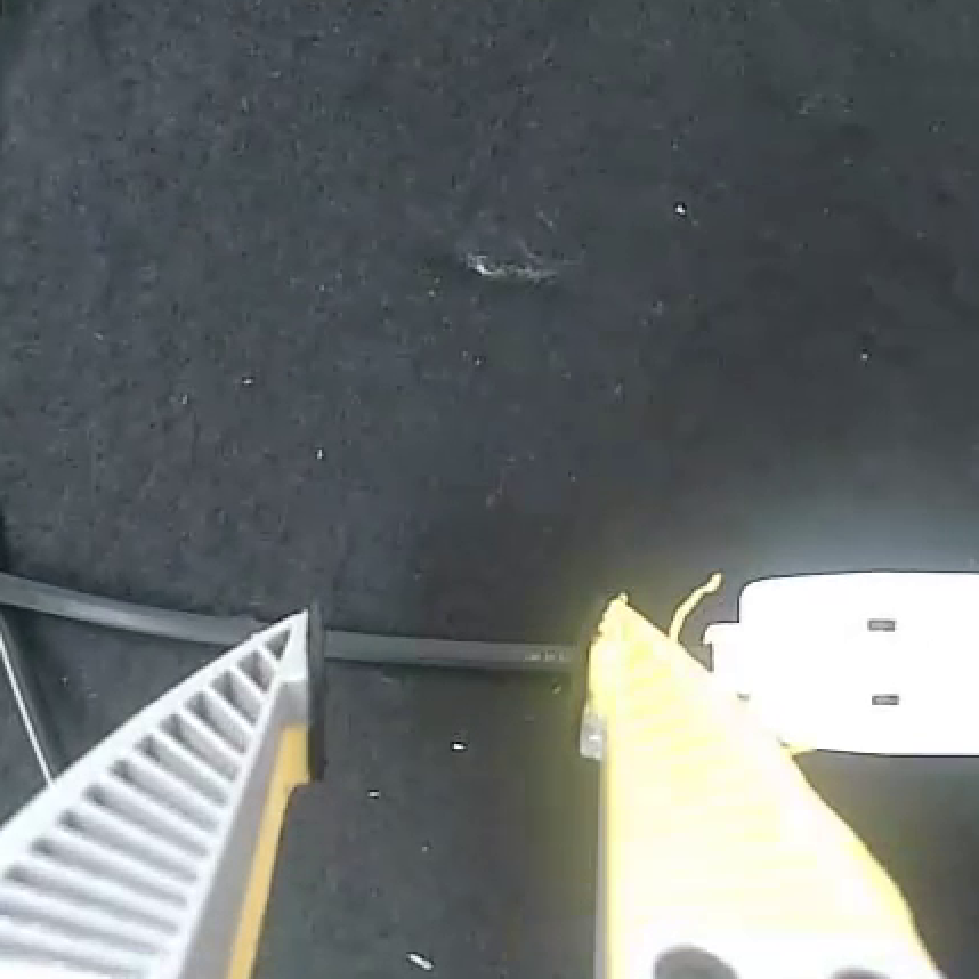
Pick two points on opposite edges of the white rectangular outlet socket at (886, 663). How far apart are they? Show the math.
Actual span ≈ 2.8 cm
Edges: (886, 573), (886, 751)
Apparent span = 751 - 573 = 178 px
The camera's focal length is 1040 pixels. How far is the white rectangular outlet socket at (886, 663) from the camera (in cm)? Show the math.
Distance from the camera = focal length · actual span / apparent span = 1040 · 2.8 / 178 = 16.4 cm
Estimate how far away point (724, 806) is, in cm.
9.3
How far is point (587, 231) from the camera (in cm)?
19.1
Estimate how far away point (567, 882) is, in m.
0.172
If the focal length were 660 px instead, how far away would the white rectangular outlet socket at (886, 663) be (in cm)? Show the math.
Distance from the camera = focal length · actual span / apparent span = 660 · 2.8 / 178 = 10.4 cm
